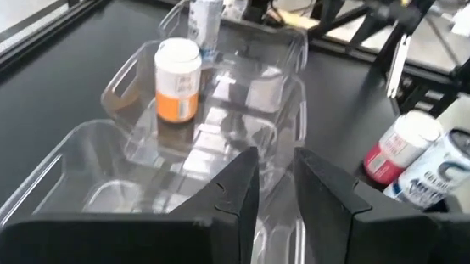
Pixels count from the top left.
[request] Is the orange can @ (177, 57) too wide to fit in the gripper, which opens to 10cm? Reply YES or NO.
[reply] NO
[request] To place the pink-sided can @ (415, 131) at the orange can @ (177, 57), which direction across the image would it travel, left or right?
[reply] left
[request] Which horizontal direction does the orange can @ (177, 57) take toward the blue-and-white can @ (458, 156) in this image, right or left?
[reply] right
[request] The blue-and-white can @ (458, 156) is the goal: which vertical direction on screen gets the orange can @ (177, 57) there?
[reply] down
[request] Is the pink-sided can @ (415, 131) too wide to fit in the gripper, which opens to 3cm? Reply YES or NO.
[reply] YES
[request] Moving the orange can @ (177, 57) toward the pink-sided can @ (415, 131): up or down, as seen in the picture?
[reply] down
